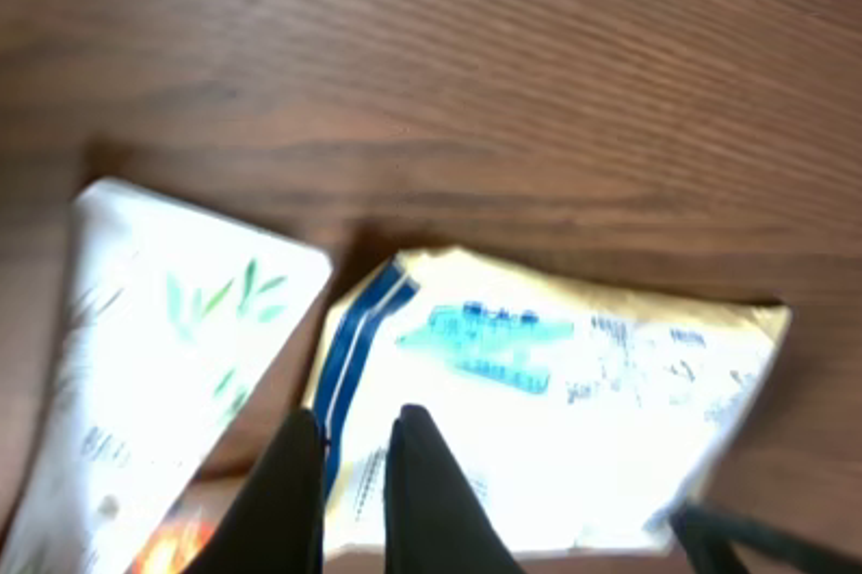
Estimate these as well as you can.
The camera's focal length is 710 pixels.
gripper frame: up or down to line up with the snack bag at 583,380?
Down.
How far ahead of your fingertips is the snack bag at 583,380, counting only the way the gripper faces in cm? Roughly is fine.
About 13 centimetres.
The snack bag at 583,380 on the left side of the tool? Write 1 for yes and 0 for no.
0
